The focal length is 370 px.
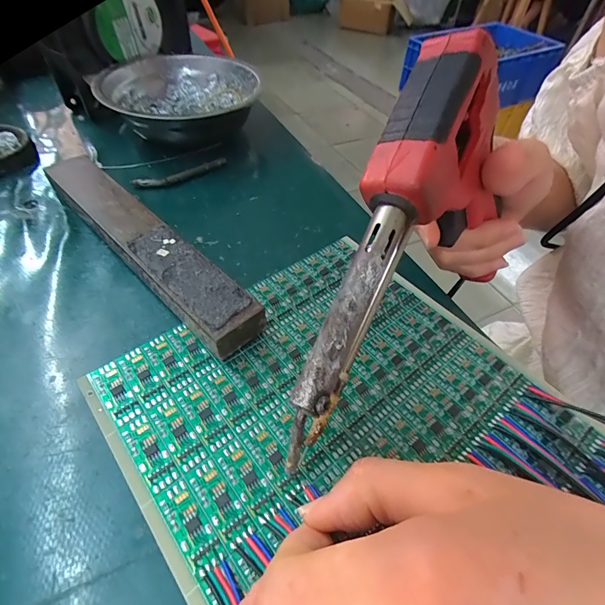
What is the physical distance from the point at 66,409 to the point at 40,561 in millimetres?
55

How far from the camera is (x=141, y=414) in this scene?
15.7cm

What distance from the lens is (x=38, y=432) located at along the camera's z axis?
151 millimetres

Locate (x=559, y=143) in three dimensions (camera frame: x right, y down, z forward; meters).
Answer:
(0.215, -0.133, 0.312)

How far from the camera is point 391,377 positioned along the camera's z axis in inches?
6.84

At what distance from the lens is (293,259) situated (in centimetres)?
22.3

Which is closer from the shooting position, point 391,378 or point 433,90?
point 433,90

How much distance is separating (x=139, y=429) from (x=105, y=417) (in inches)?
0.63

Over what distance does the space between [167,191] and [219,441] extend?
0.19 meters

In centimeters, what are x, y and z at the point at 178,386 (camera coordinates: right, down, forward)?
(-5.5, 3.7, 16.6)

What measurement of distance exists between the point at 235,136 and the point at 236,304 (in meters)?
0.19

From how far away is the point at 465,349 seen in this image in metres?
0.18

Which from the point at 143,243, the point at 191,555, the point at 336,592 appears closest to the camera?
the point at 336,592

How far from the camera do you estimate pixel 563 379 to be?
0.822 ft

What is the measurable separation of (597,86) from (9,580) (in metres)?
0.39

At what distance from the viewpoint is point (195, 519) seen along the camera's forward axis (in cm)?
13.3

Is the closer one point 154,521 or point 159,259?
point 154,521

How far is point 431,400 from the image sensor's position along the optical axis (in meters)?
0.17

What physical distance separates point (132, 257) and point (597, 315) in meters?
0.28

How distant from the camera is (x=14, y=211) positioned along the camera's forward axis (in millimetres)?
242

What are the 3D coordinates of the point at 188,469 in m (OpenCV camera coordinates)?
(-0.044, 0.064, 0.144)

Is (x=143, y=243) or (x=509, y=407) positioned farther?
(x=143, y=243)

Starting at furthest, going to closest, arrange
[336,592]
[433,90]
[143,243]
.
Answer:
[143,243] > [433,90] > [336,592]
